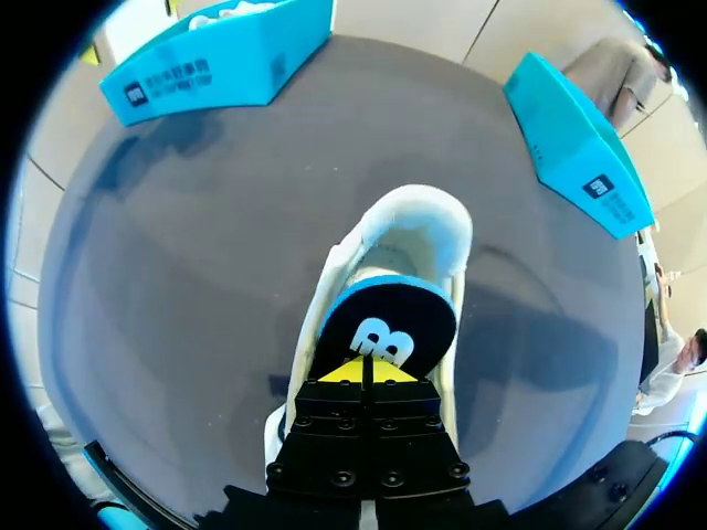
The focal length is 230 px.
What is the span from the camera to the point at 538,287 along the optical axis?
22.8 centimetres

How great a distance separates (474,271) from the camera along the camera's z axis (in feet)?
0.705

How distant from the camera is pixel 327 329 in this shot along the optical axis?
0.091m

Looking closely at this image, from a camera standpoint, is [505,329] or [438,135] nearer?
[505,329]

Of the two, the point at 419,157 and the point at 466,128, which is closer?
the point at 419,157

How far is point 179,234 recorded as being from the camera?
0.174m

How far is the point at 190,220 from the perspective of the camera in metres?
0.179

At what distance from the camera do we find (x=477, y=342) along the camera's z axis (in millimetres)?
199

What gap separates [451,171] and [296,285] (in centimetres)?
20.8

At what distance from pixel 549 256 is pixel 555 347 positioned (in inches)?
4.73

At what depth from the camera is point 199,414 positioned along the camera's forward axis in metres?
0.140

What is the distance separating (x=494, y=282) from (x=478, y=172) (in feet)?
0.455

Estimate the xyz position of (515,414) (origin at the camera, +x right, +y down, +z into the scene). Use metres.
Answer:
(0.166, 0.162, 0.188)

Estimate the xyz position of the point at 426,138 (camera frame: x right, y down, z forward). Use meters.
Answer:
(0.072, -0.165, 0.248)

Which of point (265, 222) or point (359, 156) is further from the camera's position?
point (359, 156)

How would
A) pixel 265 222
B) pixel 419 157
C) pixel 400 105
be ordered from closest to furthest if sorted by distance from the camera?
pixel 265 222 → pixel 419 157 → pixel 400 105

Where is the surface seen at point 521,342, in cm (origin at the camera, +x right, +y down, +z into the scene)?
(16.9, 7.8, 20.8)

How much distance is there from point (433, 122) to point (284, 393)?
13.95 inches

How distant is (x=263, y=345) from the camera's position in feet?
0.553

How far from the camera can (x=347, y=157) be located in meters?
0.221

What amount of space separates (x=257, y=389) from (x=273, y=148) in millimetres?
236

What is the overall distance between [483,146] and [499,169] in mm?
42

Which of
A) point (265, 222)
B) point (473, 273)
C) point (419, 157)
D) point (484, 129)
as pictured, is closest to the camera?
point (265, 222)
